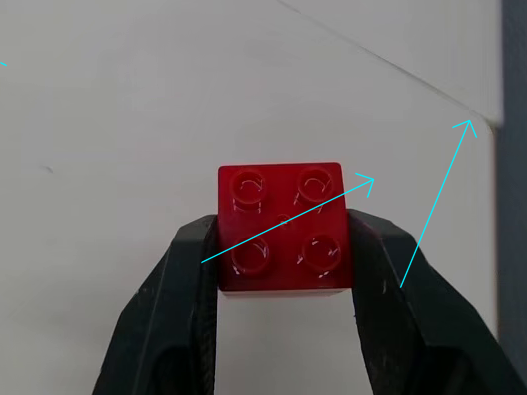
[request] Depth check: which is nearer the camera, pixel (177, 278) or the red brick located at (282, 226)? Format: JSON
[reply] {"answer": "pixel (177, 278)"}
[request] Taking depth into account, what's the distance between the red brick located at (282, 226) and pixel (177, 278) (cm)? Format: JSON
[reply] {"answer_cm": 3}
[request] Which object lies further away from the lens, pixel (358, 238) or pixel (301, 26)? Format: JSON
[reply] {"answer": "pixel (301, 26)"}
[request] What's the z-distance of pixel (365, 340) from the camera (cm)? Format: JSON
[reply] {"answer_cm": 8}
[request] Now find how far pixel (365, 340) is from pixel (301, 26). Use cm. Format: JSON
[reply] {"answer_cm": 22}
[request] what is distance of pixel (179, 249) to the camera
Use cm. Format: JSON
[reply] {"answer_cm": 8}
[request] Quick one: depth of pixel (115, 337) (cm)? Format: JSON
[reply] {"answer_cm": 6}
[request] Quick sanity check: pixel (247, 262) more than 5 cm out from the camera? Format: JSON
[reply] {"answer": true}
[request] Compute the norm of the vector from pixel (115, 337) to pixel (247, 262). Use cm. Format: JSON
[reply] {"answer_cm": 3}
